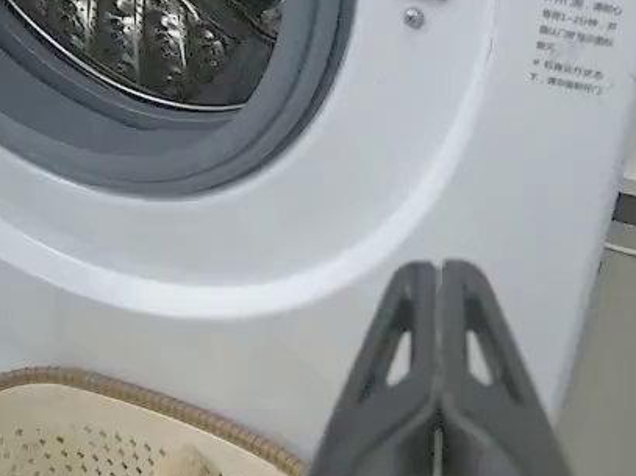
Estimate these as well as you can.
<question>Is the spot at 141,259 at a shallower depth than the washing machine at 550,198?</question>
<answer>No.</answer>
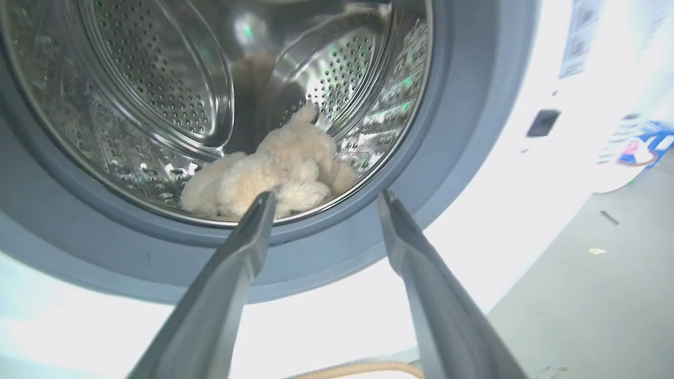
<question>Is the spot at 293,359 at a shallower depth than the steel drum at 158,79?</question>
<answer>Yes.</answer>
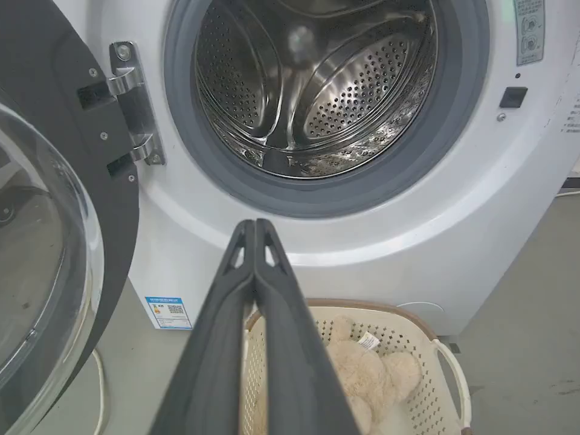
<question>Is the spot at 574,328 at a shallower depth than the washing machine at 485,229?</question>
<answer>No.</answer>
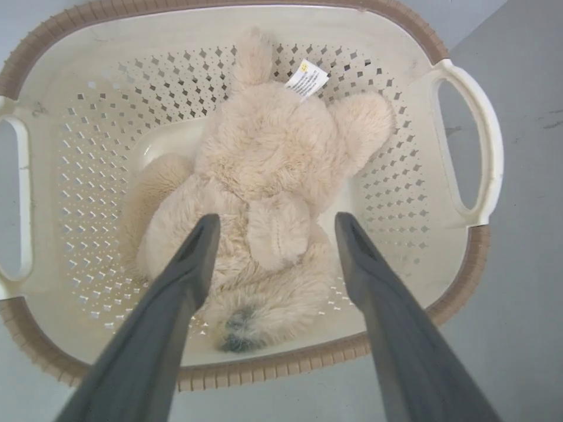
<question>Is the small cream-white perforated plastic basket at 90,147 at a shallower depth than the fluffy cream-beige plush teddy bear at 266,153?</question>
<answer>No.</answer>
